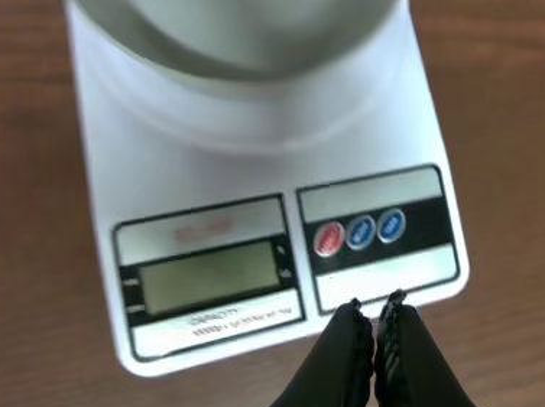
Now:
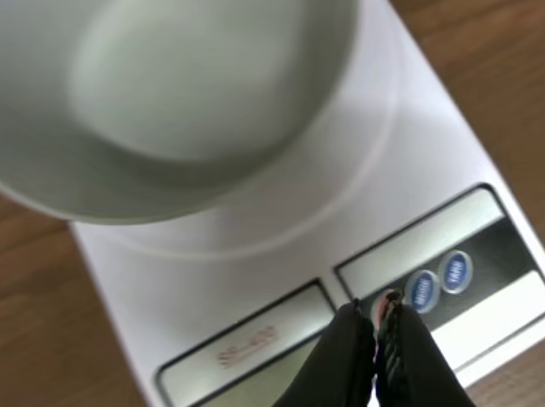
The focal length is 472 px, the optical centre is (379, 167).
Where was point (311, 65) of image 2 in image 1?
[337, 22]
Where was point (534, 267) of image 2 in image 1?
[451, 241]
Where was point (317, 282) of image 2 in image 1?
[279, 196]
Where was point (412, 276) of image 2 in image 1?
[357, 218]
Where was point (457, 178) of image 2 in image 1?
[416, 153]
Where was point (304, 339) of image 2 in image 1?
[254, 239]
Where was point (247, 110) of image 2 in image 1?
[273, 37]
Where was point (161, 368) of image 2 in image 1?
[119, 224]
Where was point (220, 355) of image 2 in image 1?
[176, 230]
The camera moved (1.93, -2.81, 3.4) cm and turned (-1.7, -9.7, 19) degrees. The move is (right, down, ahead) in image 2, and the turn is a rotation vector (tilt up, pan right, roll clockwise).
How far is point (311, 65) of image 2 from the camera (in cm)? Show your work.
Same point in image 1: (337, 22)
Lens distortion: small
With the camera's turn undone = (337, 22) rotated by (1.7, 9.7, -19) degrees = (368, 17)
Disparity in x = 368 - 311 = 57 px
Pixels from centre = 368 - 379 = -11 px
Depth = (focal length * move right - pixels from centre * move ahead) / disparity = (472 * 1.93 - (-11) * 3.4) / 57 = (910.96 - (-37.4)) / 57 = 948.36 / 57 = 16.6 cm
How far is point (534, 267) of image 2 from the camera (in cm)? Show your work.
Same point in image 1: (451, 241)
Lens distortion: small
With the camera's turn undone = (451, 241) rotated by (1.7, 9.7, -19) degrees = (553, 188)
Disparity in y = 188 - 267 = -79 px
Pixels from centre = 188 - 167 = 21 px
Depth = (focal length * move down - pixels from centre * move ahead) / disparity = (472 * (-2.81) - 21 * 3.4) / (-79) = (-1326.32 - 71.4) / (-79) = -1397.72 / (-79) = 17.7 cm
